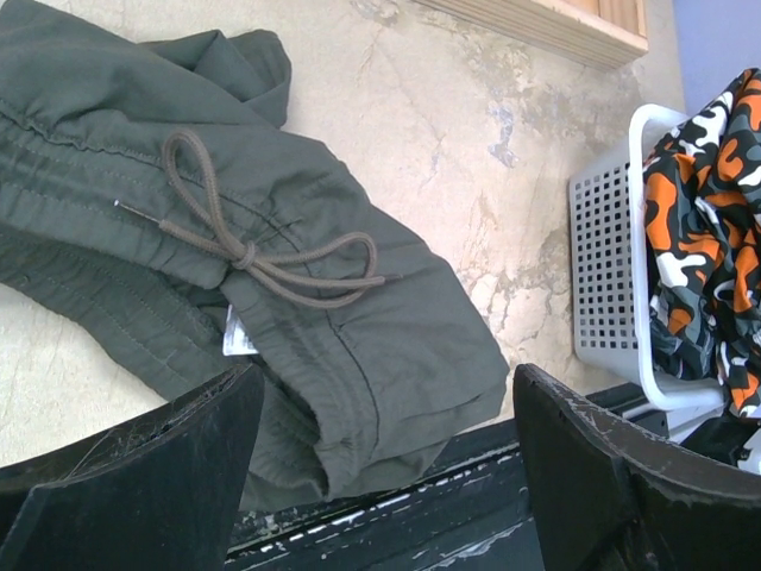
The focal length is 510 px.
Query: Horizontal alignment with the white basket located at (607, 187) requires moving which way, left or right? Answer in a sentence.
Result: The white basket lies to the gripper's right.
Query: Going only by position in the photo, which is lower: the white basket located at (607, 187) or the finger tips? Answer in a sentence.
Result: In the photo, the finger tips appear lower than the white basket located at (607, 187).
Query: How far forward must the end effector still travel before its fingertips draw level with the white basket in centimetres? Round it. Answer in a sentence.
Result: The forward distance from the fingertips along the approach axis to the white basket is 31 centimetres.
